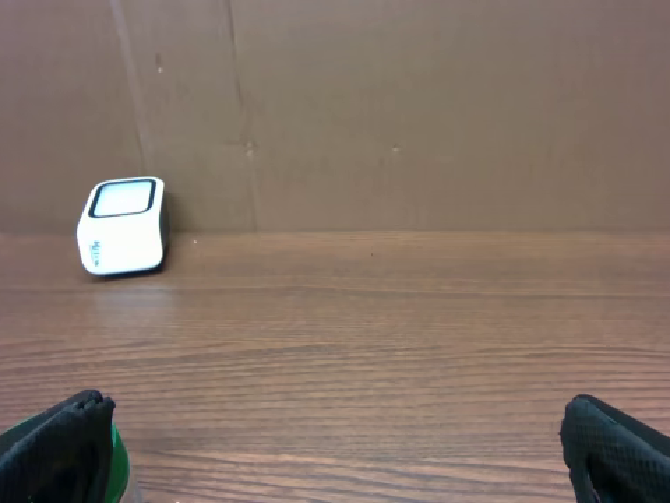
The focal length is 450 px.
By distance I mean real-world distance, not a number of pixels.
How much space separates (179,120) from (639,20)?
55.2 centimetres

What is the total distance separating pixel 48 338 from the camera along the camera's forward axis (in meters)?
0.44

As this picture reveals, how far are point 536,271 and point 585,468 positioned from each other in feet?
1.49

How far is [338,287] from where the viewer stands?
49.3 centimetres

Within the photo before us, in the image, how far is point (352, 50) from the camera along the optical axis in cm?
52.9

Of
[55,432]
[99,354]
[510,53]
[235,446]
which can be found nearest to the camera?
[55,432]

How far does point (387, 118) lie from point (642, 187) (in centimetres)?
33.7

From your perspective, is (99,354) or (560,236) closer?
(99,354)

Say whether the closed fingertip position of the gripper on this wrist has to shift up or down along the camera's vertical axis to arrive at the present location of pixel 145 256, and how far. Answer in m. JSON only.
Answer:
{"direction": "up", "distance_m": 0.029}

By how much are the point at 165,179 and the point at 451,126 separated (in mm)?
389

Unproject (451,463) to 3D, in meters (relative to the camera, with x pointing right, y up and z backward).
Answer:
(0.075, -0.136, -0.288)

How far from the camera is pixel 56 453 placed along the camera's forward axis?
7.6 centimetres

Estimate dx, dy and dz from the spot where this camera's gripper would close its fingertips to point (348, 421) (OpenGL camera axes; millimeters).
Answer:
(7, -87, -229)

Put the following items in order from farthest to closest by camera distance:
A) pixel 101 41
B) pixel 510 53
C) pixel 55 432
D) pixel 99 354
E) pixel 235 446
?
pixel 101 41, pixel 510 53, pixel 99 354, pixel 235 446, pixel 55 432

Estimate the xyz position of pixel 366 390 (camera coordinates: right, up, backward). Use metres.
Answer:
(0.025, -0.108, -0.352)

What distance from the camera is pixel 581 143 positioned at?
0.55m

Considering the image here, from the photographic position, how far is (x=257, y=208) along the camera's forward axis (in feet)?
2.08

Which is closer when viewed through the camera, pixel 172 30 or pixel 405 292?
pixel 405 292

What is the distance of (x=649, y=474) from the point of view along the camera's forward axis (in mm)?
69

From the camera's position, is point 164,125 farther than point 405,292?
Yes

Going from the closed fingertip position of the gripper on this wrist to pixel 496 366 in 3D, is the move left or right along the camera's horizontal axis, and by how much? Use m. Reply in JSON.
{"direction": "right", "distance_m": 0.130}

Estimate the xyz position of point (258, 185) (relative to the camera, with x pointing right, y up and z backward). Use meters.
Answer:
(-0.103, 0.090, -0.618)

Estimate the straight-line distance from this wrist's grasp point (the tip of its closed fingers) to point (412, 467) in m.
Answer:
0.22

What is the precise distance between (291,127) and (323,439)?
39.4 centimetres

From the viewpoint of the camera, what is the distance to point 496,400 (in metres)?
0.33

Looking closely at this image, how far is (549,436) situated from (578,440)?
249 millimetres

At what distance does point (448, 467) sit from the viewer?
285 millimetres
